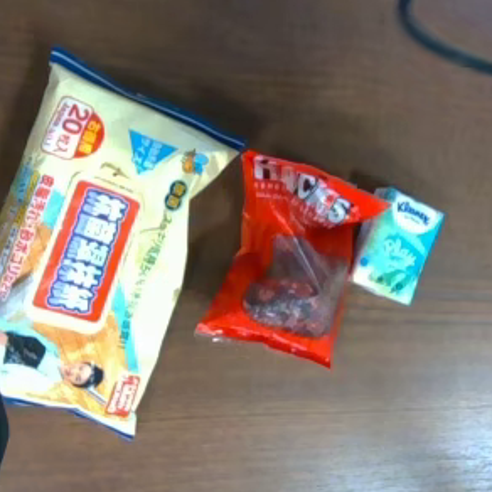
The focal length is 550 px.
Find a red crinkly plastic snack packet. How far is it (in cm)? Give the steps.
Pixel: (273, 309)
Endpoints: (271, 346), (318, 170)
Span in pixels = √((318 − 271)² + (346 − 170)²) = 182 px
Physical span ≈ 12.3 cm
Depth = focal length × physical span / span in pixels = 550 × 12.3 / 182 = 37.2 cm
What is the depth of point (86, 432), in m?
0.375
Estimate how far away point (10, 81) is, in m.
0.368
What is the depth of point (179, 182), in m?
0.360
